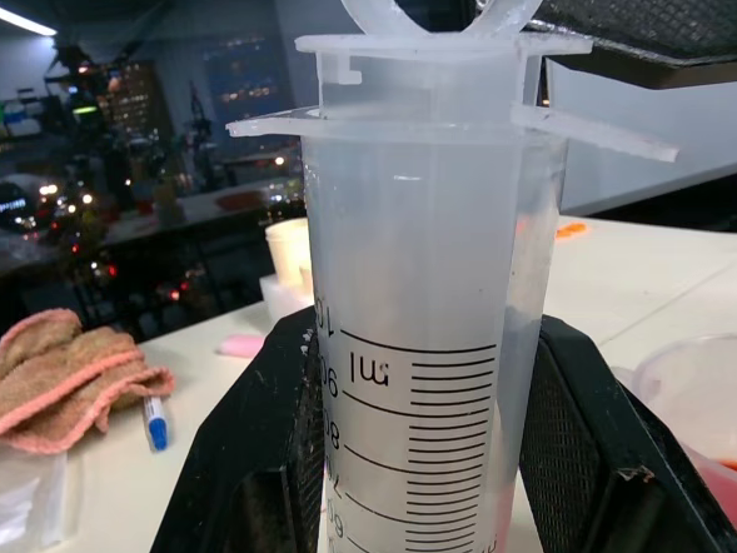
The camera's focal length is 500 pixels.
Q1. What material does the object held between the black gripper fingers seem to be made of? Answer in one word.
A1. Plastic

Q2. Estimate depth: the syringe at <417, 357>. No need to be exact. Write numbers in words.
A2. seven centimetres

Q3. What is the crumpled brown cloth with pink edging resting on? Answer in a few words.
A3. The white table

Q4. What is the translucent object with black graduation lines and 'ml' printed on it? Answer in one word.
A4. Syringe

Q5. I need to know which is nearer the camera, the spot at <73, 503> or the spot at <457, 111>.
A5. the spot at <457, 111>

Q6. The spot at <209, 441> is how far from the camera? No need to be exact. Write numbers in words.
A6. six centimetres

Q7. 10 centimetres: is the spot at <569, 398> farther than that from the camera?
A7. no

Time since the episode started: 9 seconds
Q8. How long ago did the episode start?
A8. The episode started 9 seconds ago.

